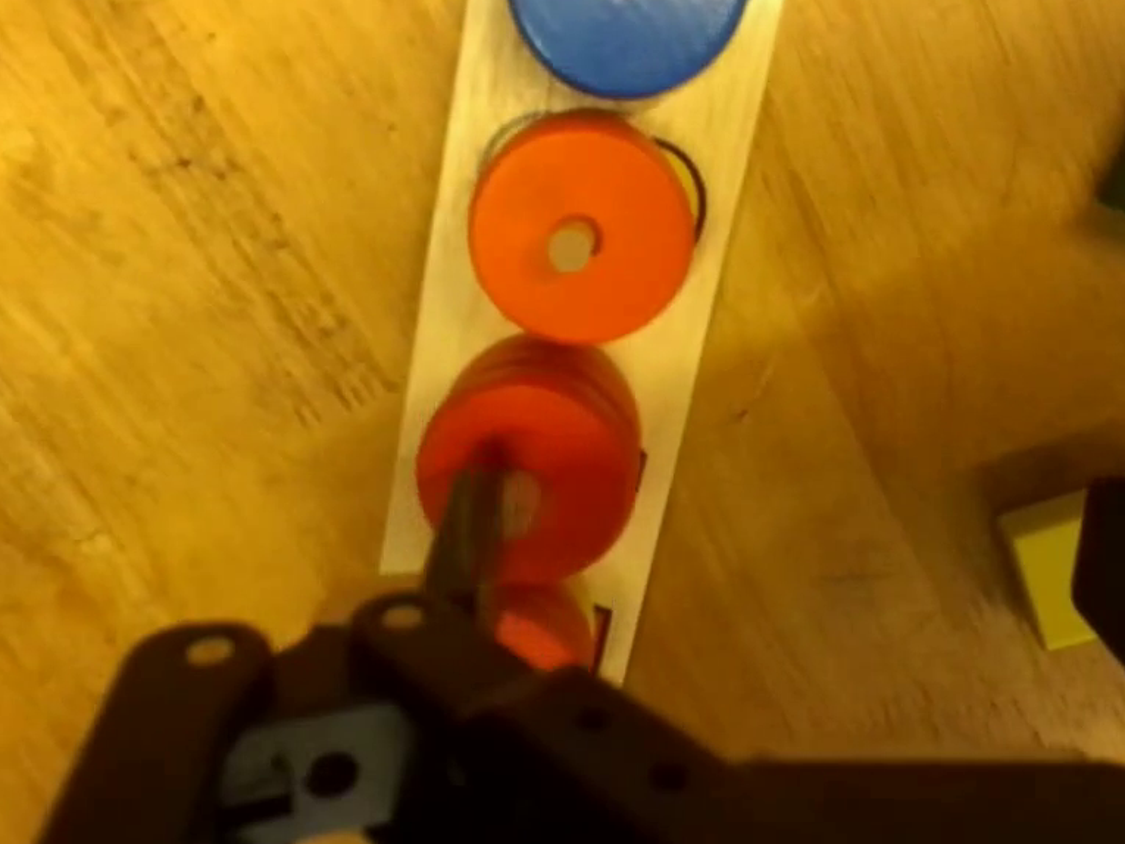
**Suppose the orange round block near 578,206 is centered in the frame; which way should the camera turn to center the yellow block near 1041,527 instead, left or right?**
right

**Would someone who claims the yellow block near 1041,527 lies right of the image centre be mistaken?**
no

